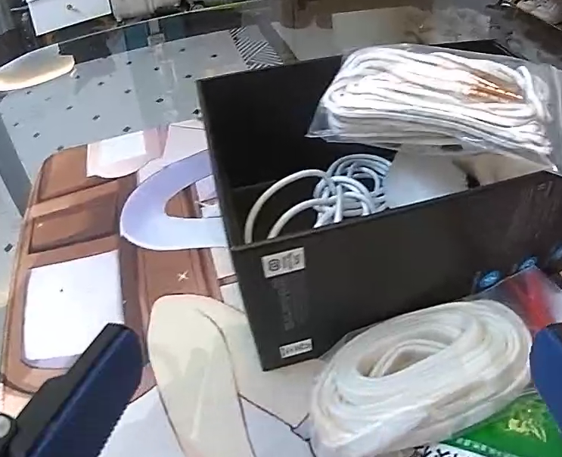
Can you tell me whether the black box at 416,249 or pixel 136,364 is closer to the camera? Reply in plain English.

The black box at 416,249 and pixel 136,364 differ in depth, and the closer of them is pixel 136,364.

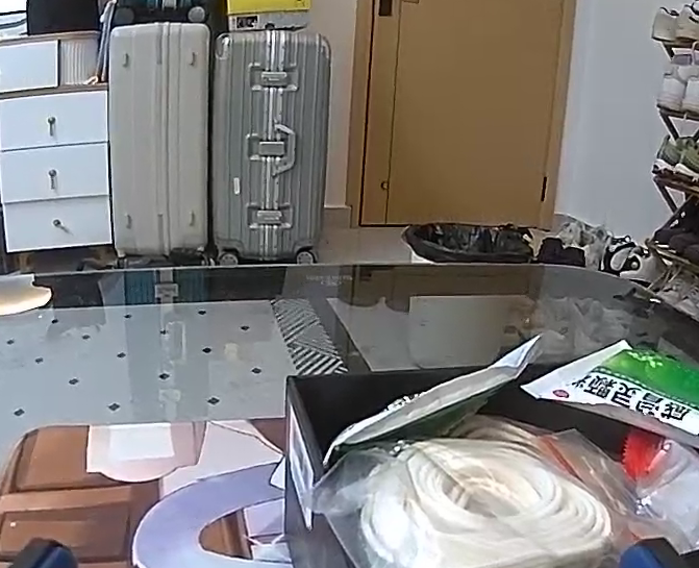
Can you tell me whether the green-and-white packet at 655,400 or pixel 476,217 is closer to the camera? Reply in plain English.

The green-and-white packet at 655,400 and pixel 476,217 differ in depth, and the closer of them is the green-and-white packet at 655,400.

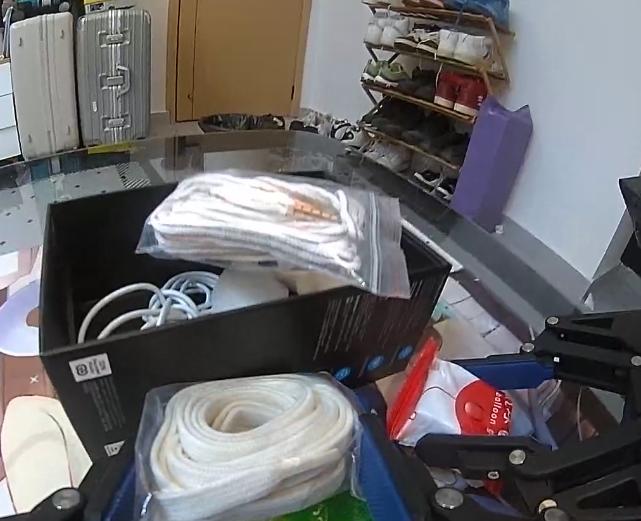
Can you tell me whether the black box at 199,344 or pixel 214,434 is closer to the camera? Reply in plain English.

The black box at 199,344 and pixel 214,434 differ in depth, and the closer of them is pixel 214,434.

